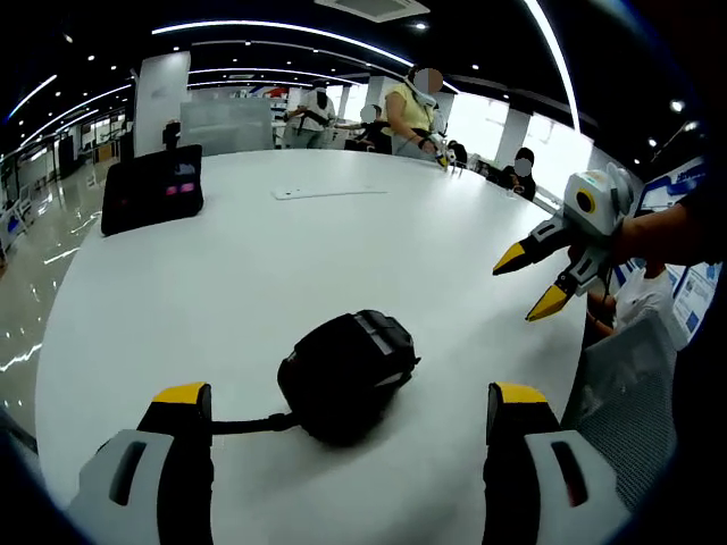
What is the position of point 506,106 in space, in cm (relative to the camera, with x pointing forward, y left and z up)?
(367.8, -342.4, 394.7)

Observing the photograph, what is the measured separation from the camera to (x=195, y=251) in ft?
0.92

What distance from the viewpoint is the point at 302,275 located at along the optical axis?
11.34 inches

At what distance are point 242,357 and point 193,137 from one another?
1077mm

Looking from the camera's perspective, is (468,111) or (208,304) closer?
(208,304)

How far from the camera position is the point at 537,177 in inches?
147.59

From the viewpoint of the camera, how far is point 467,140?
4819mm

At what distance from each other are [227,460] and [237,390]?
0.06 metres

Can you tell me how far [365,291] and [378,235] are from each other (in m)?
0.15

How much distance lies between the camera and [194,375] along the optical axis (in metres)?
0.15

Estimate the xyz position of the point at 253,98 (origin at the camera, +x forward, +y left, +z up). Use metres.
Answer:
(0.836, 0.501, 0.861)

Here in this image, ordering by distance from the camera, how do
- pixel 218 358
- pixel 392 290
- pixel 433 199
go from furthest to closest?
pixel 433 199
pixel 392 290
pixel 218 358

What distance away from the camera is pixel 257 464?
0.379 feet

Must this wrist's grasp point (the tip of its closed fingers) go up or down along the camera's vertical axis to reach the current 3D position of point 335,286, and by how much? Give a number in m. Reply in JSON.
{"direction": "up", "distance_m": 0.047}

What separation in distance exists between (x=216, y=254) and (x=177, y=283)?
7.1 centimetres

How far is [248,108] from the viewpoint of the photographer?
843mm

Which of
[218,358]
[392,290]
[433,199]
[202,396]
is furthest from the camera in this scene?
[433,199]

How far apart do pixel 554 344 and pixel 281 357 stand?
0.37 m

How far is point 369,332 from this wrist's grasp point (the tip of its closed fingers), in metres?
0.03

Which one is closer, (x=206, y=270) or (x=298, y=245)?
(x=206, y=270)

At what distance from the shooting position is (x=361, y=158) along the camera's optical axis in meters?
1.02

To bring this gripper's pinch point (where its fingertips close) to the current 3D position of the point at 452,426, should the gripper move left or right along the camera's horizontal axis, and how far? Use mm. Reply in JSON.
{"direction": "right", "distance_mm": 80}

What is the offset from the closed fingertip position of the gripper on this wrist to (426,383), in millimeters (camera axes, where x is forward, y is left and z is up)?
(89, -61, -42)

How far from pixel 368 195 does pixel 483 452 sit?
563 millimetres

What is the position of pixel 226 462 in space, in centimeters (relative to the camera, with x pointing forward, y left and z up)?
(10.9, 9.1, -12.8)

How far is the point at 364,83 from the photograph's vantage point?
16.992ft

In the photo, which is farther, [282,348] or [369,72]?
[369,72]
